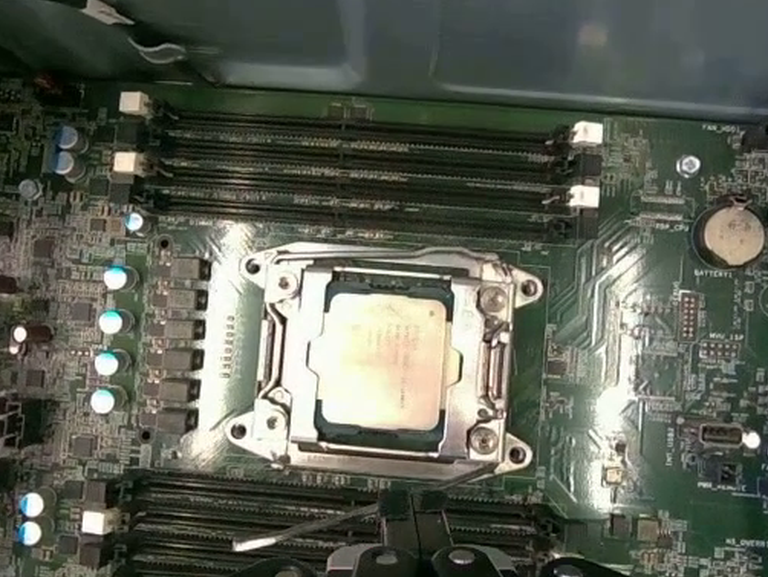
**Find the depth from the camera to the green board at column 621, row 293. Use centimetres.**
21 centimetres.

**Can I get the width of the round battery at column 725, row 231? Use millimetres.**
23 millimetres, roughly.

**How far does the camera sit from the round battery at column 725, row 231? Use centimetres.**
It's about 20 centimetres away.

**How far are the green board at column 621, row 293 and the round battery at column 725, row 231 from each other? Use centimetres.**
I'd say 4 centimetres.

